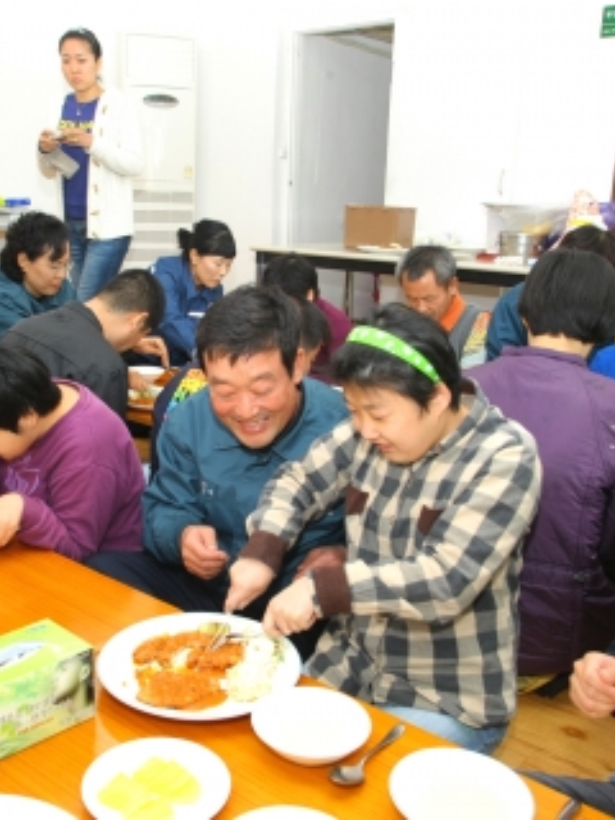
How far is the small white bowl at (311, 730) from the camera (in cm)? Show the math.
Opposite edges: (251, 726), (372, 726)
Actual size across the line of sight ≈ 16.6 cm
Size in pixels = 372 - 251 = 121 px
Focal length ≈ 830 px
Distance = focal length · actual size / size in pixels = 830 · 16.6 / 121 = 113.9 cm
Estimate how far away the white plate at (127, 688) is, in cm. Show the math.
Opposite edges: (95, 667), (302, 667)
Actual size across the line of sight ≈ 31.8 cm
Size in pixels = 302 - 95 = 207 px
Distance = focal length · actual size / size in pixels = 830 · 31.8 / 207 = 127.5 cm
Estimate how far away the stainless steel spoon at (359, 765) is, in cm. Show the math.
Opposite edges: (330, 780), (405, 729)
Actual size across the line of sight ≈ 11.3 cm
Size in pixels = √((405 - 330)² + (780 - 729)²) = 91 px
Distance = focal length · actual size / size in pixels = 830 · 11.3 / 91 = 103.1 cm
